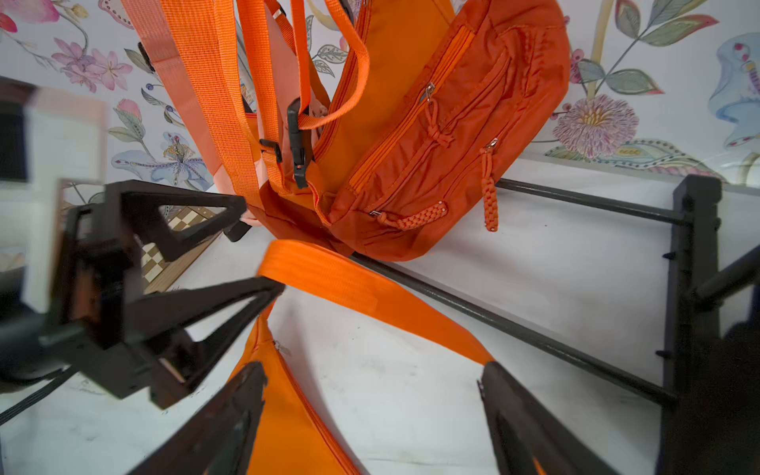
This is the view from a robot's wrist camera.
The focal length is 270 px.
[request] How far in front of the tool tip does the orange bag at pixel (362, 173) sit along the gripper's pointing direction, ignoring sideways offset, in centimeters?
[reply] 21.9 centimeters
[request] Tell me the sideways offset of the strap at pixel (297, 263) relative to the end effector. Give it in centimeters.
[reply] 4.7 centimeters to the left
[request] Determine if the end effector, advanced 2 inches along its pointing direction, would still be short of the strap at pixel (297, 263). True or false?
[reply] true
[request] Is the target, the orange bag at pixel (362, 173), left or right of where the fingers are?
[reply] left
